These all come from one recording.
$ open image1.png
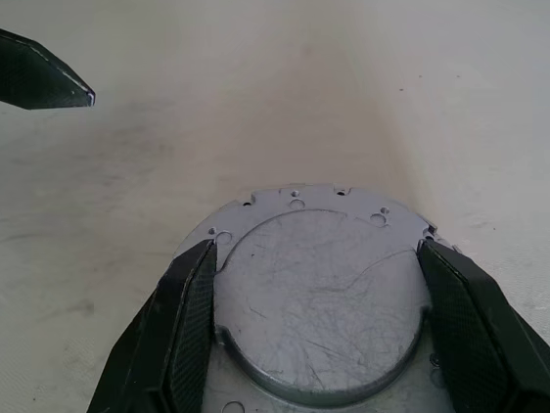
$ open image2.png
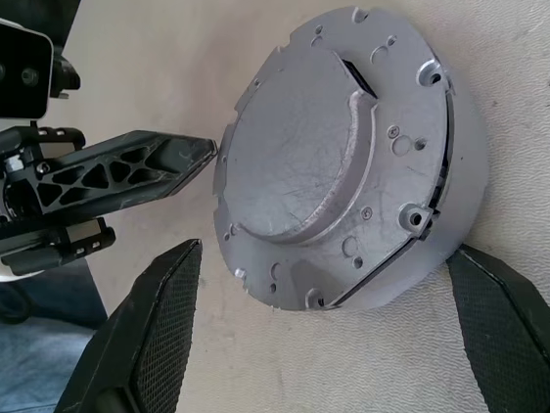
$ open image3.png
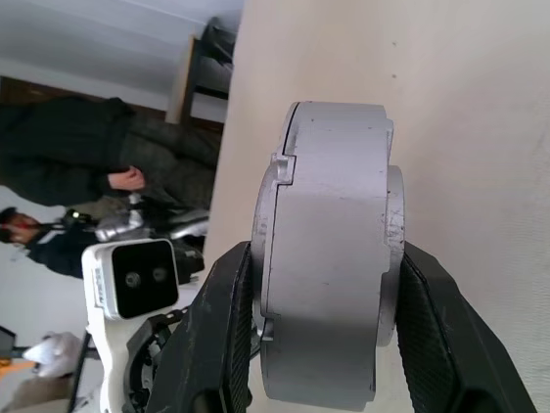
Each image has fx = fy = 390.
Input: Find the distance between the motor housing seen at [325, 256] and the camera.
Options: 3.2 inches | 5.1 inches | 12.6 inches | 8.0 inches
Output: 3.2 inches
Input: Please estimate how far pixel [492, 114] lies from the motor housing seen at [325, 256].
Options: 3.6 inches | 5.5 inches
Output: 5.5 inches
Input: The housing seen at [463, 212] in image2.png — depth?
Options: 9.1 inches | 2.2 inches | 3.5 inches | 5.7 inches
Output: 3.5 inches
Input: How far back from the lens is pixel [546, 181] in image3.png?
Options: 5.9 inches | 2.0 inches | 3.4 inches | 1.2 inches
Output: 5.9 inches
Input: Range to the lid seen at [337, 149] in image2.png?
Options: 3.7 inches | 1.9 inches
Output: 3.7 inches
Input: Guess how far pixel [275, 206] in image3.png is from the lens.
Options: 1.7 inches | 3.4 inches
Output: 3.4 inches
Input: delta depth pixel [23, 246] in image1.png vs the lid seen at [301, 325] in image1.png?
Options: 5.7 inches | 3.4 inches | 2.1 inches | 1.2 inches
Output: 2.1 inches
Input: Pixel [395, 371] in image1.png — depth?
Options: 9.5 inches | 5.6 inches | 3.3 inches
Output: 3.3 inches
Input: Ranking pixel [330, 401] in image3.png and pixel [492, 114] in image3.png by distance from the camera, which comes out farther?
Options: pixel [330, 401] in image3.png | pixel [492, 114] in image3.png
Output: pixel [492, 114] in image3.png
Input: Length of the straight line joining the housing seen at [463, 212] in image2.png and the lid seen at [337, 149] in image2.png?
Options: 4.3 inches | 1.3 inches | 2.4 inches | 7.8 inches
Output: 1.3 inches
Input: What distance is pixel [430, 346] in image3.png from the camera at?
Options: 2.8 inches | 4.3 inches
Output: 2.8 inches
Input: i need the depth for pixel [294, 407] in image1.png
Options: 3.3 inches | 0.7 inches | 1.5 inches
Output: 3.3 inches
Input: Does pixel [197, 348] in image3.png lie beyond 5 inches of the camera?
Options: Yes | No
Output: No
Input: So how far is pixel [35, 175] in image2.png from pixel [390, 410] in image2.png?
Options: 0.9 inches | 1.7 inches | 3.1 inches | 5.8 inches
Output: 5.8 inches
